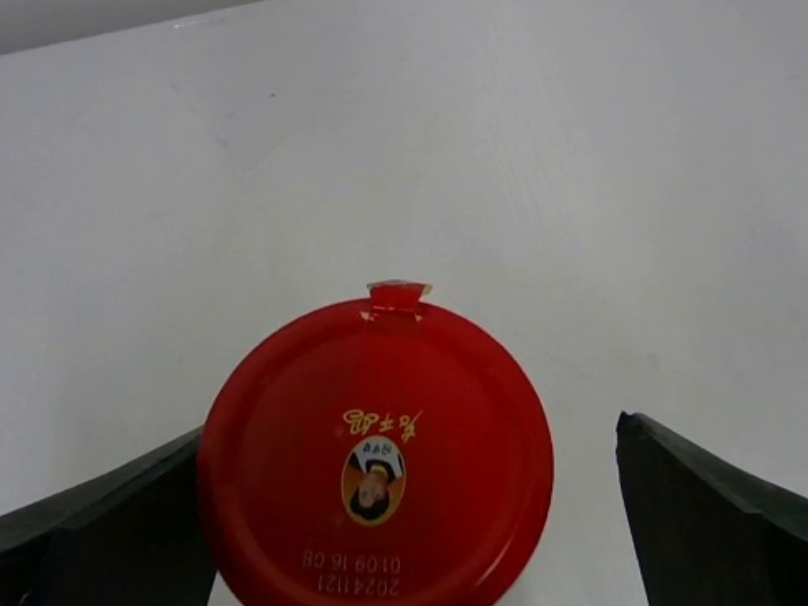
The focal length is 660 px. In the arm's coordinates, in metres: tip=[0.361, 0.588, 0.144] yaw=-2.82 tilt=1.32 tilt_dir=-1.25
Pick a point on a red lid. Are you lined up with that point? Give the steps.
Red lid: pixel (375, 457)
Going straight down, the gripper lands at: (428, 431)
Offset right in the image ≈ -0.008 m
Offset up in the image ≈ -0.015 m
Image right, in the arm's axes = (cos(yaw), sin(yaw)) = (cos(-2.82), sin(-2.82)) = (-0.949, -0.316)
Image up, in the arm's axes = (-sin(yaw), cos(yaw)) = (0.316, -0.949)
Move = offset right × image right + offset up × image up = -0.008 × (-0.949, -0.316) + (-0.015) × (0.316, -0.949) = (0.003, 0.017) m
Goal = tip + move = (0.361, 0.588) + (0.003, 0.017) = (0.364, 0.605) m
Length of the move = √(0.003² + 0.017²) = 0.017 m
Lined up (within 0.02 m)? 0.017 < 0.02, so yes
